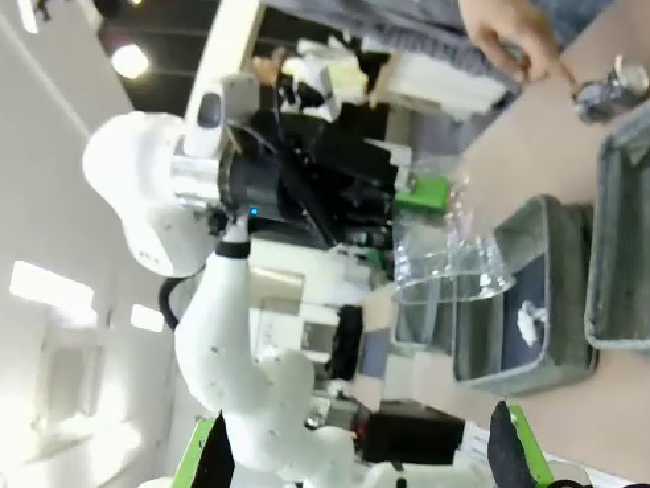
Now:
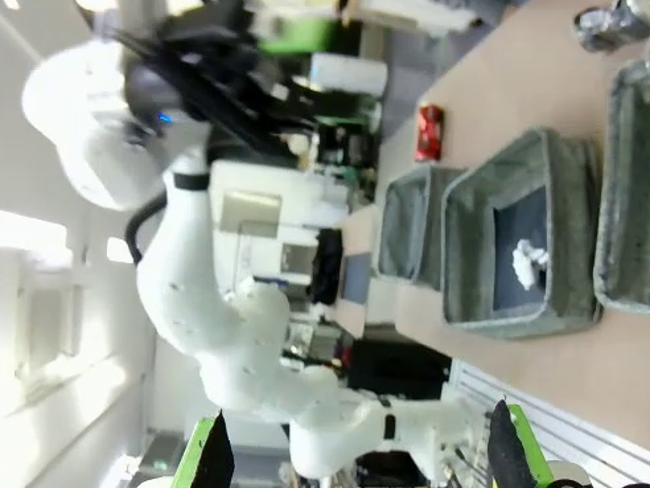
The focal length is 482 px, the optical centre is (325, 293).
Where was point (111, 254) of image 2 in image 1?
[135, 320]
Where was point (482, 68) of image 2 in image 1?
[495, 145]
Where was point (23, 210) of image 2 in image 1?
[52, 267]
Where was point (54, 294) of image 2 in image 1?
[77, 353]
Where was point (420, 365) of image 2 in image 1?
[434, 440]
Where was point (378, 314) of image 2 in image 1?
[395, 391]
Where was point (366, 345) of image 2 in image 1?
[382, 418]
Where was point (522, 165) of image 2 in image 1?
[527, 233]
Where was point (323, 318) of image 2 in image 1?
[340, 393]
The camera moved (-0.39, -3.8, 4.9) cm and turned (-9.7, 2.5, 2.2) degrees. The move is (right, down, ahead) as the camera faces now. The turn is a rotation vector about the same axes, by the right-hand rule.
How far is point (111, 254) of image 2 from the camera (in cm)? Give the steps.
In image 1: (135, 320)
Lens distortion: too large to triangulate
Estimated depth ≈ 449.4 cm
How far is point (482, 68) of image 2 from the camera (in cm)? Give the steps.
In image 1: (495, 145)
Lens distortion: too large to triangulate
Estimated depth ≈ 79.4 cm
